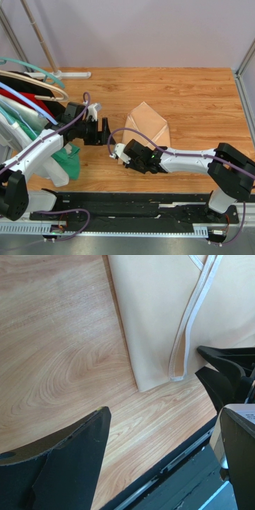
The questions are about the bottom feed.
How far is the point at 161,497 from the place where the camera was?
1.130 feet

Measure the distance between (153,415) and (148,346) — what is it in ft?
0.30

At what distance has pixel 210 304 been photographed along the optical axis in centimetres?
28.9

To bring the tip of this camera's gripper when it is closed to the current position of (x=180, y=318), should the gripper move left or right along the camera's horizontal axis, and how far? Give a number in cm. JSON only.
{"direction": "right", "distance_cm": 4.0}

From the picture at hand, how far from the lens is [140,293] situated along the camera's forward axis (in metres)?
0.24

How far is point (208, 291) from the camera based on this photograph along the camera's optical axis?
28.1 cm

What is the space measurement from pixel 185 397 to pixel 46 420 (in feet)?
0.58

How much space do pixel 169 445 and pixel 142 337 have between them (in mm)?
164

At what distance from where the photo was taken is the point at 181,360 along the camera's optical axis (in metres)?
0.29

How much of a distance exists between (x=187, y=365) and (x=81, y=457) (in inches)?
8.96

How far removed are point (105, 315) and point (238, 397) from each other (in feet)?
0.49

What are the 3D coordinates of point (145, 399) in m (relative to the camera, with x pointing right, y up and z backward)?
(0.023, -0.022, -0.285)

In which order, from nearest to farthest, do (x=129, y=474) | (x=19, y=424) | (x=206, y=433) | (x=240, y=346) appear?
(x=19, y=424), (x=129, y=474), (x=240, y=346), (x=206, y=433)

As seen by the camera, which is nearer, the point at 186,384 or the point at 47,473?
the point at 47,473

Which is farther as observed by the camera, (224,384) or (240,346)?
(240,346)

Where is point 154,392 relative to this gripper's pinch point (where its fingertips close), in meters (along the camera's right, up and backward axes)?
(0.011, 0.008, -0.141)

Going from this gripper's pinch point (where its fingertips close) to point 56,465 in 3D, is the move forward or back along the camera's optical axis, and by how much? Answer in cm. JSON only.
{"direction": "back", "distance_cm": 6.5}

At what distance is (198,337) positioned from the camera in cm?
29.5

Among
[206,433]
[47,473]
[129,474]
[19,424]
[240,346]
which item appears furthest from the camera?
[206,433]

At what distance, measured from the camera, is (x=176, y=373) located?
29.4 cm

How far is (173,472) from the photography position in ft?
1.13

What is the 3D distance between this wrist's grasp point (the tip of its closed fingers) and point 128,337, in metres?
0.12

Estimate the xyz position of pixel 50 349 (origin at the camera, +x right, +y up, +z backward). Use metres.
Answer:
(-0.068, 0.030, -0.220)

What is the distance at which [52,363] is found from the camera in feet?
0.74

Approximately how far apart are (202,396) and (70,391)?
0.625 ft

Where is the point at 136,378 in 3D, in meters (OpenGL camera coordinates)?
(0.011, 0.004, -0.266)

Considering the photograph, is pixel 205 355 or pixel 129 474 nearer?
pixel 205 355
